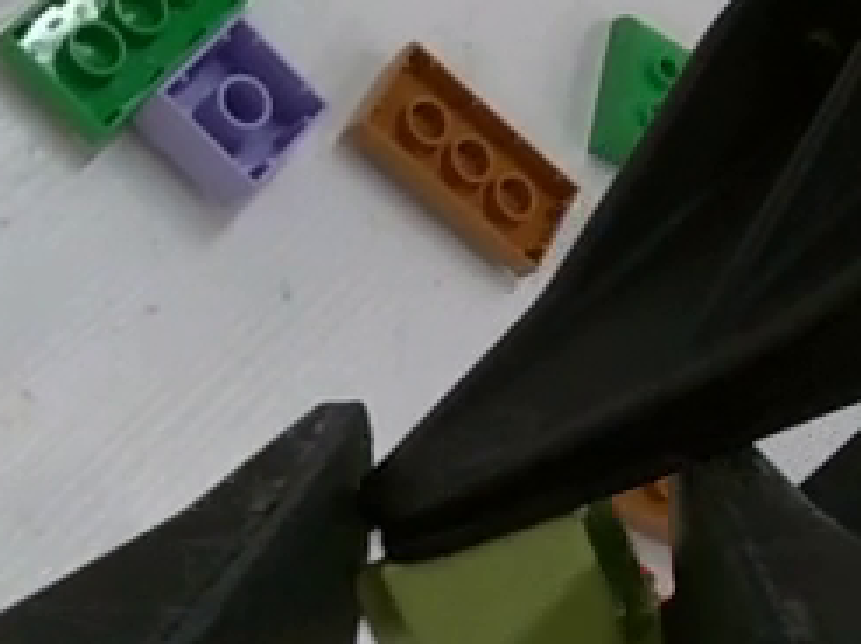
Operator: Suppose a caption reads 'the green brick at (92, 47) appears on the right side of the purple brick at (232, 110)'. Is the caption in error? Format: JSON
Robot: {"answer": "yes"}
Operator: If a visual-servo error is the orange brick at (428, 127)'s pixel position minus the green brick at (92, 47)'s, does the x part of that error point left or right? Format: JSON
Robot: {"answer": "right"}
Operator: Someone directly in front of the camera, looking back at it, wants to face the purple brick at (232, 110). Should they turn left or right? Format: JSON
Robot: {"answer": "right"}
